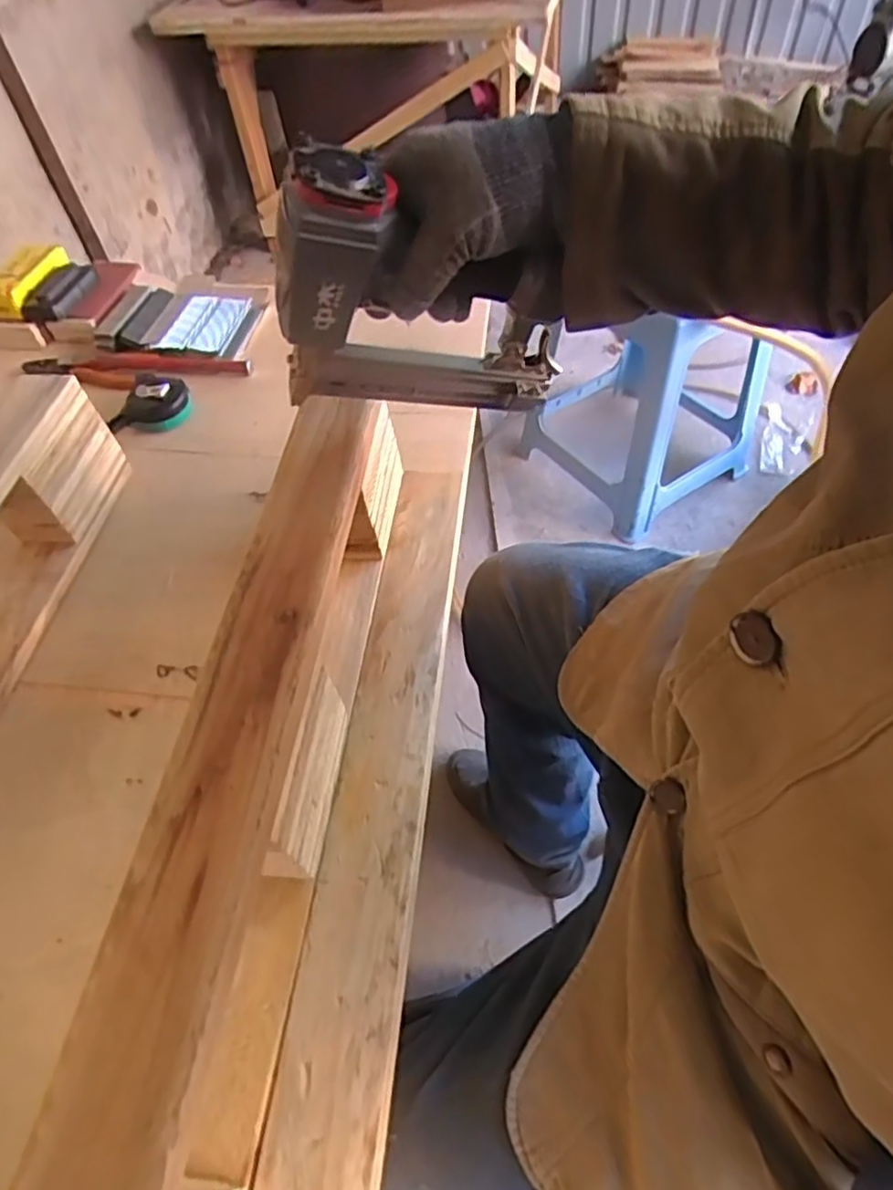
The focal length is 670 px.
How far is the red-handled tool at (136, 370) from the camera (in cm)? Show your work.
Edge pixels: (25, 374), (251, 366)
Physical span parallel to the image plane ≈ 26.7 cm
Span in the image = √((251 − 25)² + (374 − 366)²) = 226 px
Distance = focal length × physical span / span in the image = 670 × 26.7 / 226 = 79.2 cm
